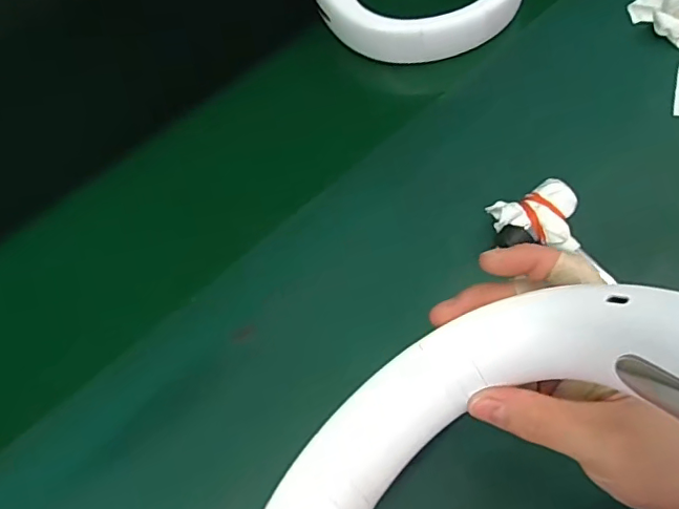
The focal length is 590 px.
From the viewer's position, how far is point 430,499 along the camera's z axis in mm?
347

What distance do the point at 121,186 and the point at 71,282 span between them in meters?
0.074

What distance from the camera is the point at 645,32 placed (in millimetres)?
431

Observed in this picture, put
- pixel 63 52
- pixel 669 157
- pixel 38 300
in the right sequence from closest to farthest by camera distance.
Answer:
pixel 669 157
pixel 38 300
pixel 63 52

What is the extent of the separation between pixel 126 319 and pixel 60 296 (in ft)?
0.146

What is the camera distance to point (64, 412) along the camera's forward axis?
1.367 ft

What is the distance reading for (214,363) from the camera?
438 mm

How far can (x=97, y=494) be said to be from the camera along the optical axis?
400 millimetres

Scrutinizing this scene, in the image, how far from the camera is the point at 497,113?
423mm

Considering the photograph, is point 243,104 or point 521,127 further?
point 243,104

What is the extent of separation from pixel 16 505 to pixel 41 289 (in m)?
0.131

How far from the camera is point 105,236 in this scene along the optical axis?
0.449 m

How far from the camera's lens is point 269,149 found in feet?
1.547

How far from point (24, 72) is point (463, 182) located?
55.0 centimetres

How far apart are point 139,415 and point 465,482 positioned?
0.217 meters

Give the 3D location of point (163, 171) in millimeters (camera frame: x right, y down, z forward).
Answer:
(-127, -64, 465)

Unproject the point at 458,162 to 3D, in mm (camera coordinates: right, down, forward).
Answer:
(90, -70, 426)

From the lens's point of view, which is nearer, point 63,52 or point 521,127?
point 521,127

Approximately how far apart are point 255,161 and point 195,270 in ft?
0.307

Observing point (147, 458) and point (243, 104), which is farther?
point (243, 104)

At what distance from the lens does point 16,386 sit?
425 mm

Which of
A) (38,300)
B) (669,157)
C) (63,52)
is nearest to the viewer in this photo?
(669,157)

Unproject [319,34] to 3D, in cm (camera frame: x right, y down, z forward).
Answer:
(-1.4, -18.5, 48.8)
